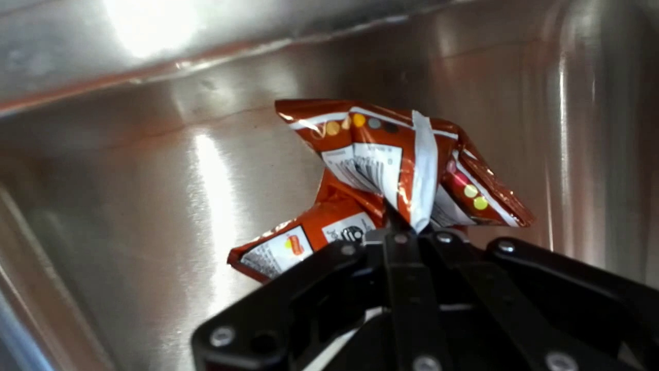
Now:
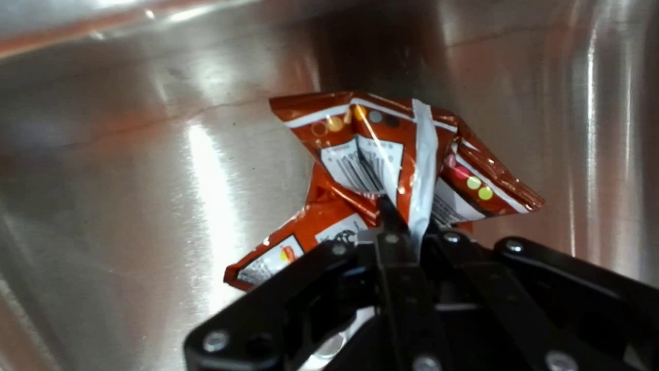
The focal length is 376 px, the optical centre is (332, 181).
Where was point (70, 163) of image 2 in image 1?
[107, 163]
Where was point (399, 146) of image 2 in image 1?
[398, 150]
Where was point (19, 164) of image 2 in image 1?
[63, 165]
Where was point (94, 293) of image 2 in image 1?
[128, 278]
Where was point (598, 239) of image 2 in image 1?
[571, 223]
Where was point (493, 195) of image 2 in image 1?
moved
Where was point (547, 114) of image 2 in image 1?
[526, 116]
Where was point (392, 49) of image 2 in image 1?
[391, 61]
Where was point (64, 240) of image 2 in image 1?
[102, 231]
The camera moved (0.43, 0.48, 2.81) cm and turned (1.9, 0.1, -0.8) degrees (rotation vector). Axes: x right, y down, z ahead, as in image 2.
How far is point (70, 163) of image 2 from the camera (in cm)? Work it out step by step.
Match in image 1: (107, 163)
Lens distortion: small
Without the rotation = (107, 163) rotated by (-1.9, -0.1, 0.8) degrees = (107, 172)
Shift in x = 107 - 70 = 37 px
Pixels from centre = 107 - 332 = -225 px
Depth = (focal length * move right - pixels from centre * move ahead) / shift = (376 * 0.43 - (-225) * 2.81) / 37 = (161.68 - (-632.25)) / 37 = 793.93 / 37 = 21.5 cm
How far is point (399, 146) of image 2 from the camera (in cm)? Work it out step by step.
Match in image 1: (398, 150)
Lens distortion: small
Without the rotation = (398, 150) rotated by (-1.9, -0.1, 0.8) degrees = (398, 163)
Shift in y = 163 - 146 = 17 px
Pixels from centre = 163 - 181 = -18 px
Depth = (focal length * move down - pixels from centre * move ahead) / shift = (376 * 0.48 - (-18) * 2.81) / 17 = (180.48 - (-50.58)) / 17 = 231.06 / 17 = 13.6 cm
